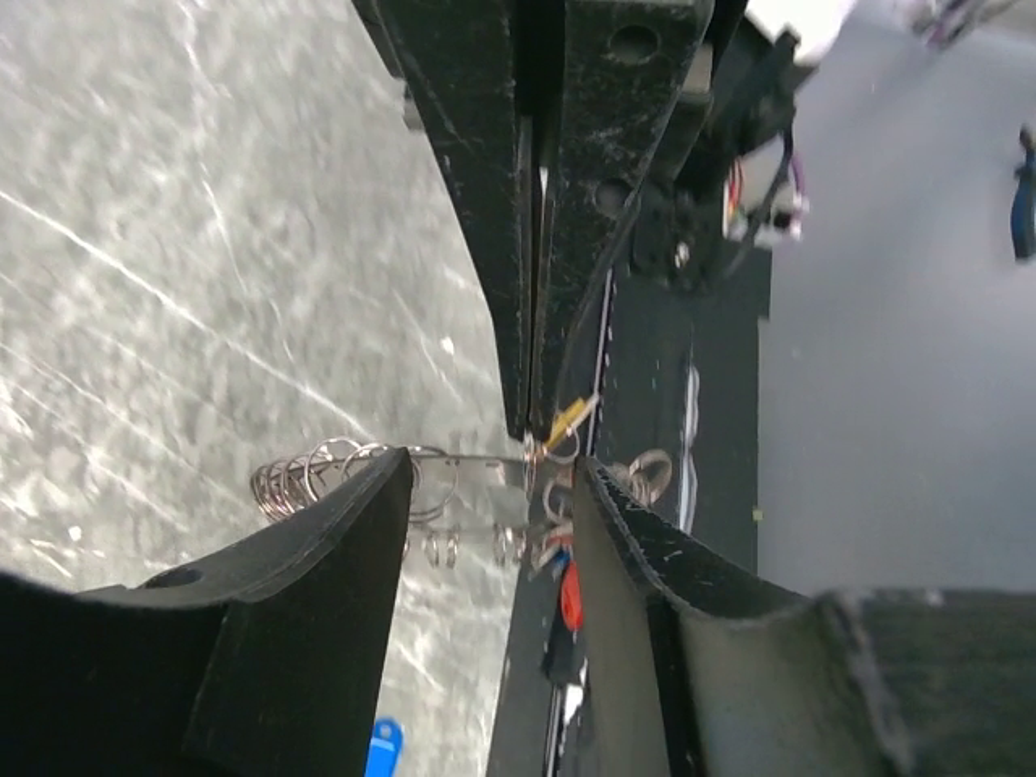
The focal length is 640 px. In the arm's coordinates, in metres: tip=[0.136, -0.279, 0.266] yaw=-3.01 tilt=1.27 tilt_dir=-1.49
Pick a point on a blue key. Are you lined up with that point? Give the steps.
Blue key: pixel (386, 740)
Spot straight below the gripper: (444, 579)
Gap right in the picture ≈ -0.028 m
Gap up in the picture ≈ -0.086 m
Picture right, in the arm's axes = (cos(yaw), sin(yaw)) = (cos(-3.01), sin(-3.01)) = (-0.991, -0.131)
Picture up, in the arm's axes = (-sin(yaw), cos(yaw)) = (0.131, -0.991)
Move = gap right × picture right + gap up × picture up = -0.028 × (-0.991, -0.131) + (-0.086) × (0.131, -0.991) = (0.016, 0.089) m
New position = tip + move = (0.136, -0.279) + (0.016, 0.089) = (0.152, -0.190) m
Length of the move = √(0.016² + 0.089²) = 0.090 m
Lined up (within 0.02 m)? 0.090 ≥ 0.02, so no
